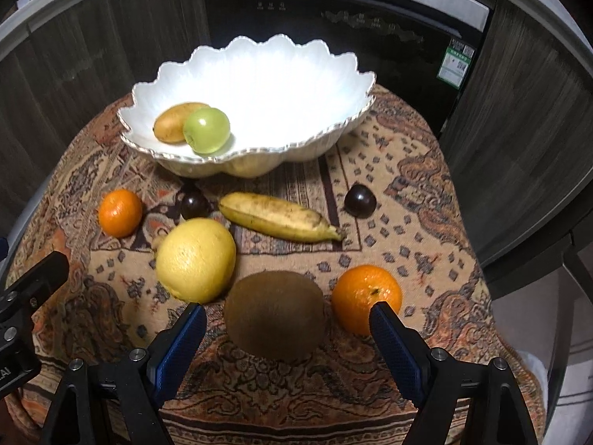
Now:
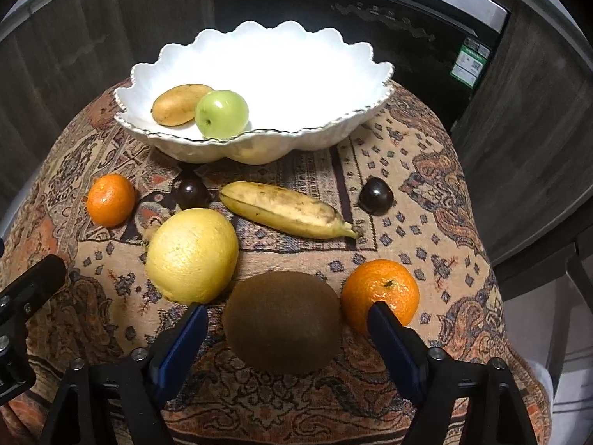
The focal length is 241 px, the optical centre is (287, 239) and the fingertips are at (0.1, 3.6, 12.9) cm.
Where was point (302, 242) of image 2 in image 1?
[293, 245]
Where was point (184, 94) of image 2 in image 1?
[183, 113]
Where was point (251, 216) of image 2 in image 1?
[247, 224]
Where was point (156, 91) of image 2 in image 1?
[157, 110]
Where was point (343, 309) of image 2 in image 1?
[332, 306]
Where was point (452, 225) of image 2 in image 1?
[436, 223]
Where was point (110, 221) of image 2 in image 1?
[120, 232]
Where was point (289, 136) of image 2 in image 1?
[276, 152]
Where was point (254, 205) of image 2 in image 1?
[249, 214]
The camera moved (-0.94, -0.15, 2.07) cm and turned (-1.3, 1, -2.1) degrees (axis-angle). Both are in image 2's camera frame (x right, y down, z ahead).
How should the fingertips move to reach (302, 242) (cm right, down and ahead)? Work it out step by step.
Match in image 1: (293, 245)
Lens distortion: small
Corrected for the turn = (293, 245) rotated by (1.3, -1, 2.1) degrees = (289, 240)
Parallax in x = 289 - 302 = -13 px
Pixels from centre = 289 - 287 = 2 px
Depth = (focal length × move right - pixels from centre × move ahead) / parallax = (241 × (-0.94) - 2 × 2.07) / (-13) = (-226.54 - 4.14) / (-13) = -230.68 / (-13) = 17.7 cm
Right of the camera = (x - centre x) × depth / focal length = (302 - 287) × 17.7 / 241 = 1.1 cm
Down from the camera = (y - centre y) × depth / focal length = (242 - 239) × 17.7 / 241 = 0.2 cm
Offset = (right, down, depth) - fingertips = (1.1, 0.2, 17.7) - (0.1, 3.6, 12.9) = (1.0, -3.4, 4.8) cm
Between the fingers? no
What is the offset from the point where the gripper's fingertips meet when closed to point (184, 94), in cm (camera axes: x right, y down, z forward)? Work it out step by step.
Match in image 1: (183, 113)
Lens distortion: too large to triangulate
Estimated depth ≈ 19.3 cm
Right of the camera ≈ -10.2 cm
Down from the camera ≈ -14.4 cm
Offset = (right, down, depth) - fingertips = (-10.2, -14.4, 19.3) - (0.1, 3.6, 12.9) = (-10.3, -18.0, 6.4) cm
Between the fingers? no
